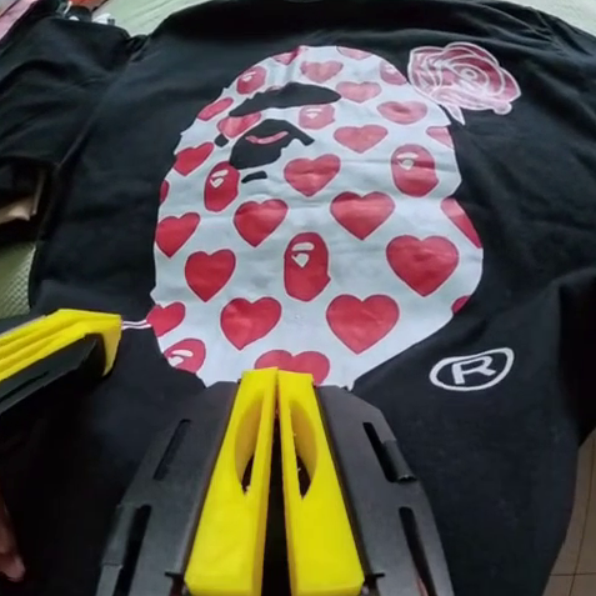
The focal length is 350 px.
Figure out the depth difference between point <160, 261> and the closer point <412, 587>
Measure in centimetres. 25.4 cm
Can you tell if point <156, 95> is closer to the camera than point <120, 552>? No
Depth estimate for point <422, 204>, please. Measure in centimetres. 25.0 cm
How far into the scene is point <549, 231>, counting from the camera? Measure in centimetres. 22.2 cm
What's the range from the camera to point <559, 179>? Measure in centimetres. 23.7 cm
